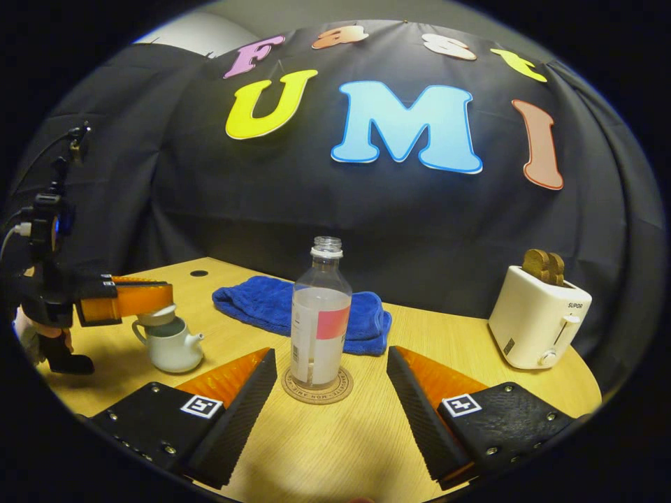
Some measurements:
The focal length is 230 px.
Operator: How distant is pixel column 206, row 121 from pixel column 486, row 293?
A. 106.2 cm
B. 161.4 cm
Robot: A.
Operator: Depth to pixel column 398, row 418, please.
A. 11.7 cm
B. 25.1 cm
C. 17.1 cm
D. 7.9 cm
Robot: C.
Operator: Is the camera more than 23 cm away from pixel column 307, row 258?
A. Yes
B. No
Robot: A.
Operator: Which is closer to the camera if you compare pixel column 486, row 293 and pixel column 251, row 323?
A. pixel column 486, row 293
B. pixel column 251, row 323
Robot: B.
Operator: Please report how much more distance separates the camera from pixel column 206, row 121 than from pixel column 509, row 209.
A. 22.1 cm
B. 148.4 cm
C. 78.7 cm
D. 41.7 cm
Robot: A.
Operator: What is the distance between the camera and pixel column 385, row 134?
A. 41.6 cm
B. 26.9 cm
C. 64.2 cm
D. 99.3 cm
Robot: A.
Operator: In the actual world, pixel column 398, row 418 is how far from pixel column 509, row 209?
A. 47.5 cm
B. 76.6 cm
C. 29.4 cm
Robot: A.
